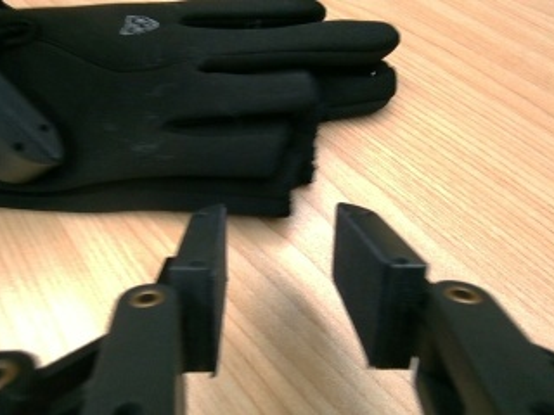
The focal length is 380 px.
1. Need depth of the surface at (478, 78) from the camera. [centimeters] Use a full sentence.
The z-distance from the camera to the surface at (478, 78) is 18.2 centimeters.
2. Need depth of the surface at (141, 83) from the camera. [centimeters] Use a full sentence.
The z-distance from the camera to the surface at (141, 83) is 14.0 centimeters.
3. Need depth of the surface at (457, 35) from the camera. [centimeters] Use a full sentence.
The z-distance from the camera to the surface at (457, 35) is 19.8 centimeters.
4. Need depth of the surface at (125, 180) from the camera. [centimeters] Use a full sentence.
The z-distance from the camera to the surface at (125, 180) is 13.5 centimeters.
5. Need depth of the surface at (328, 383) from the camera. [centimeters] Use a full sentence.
The z-distance from the camera to the surface at (328, 383) is 11.6 centimeters.
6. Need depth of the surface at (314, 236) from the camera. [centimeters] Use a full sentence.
The z-distance from the camera to the surface at (314, 236) is 14.0 centimeters.
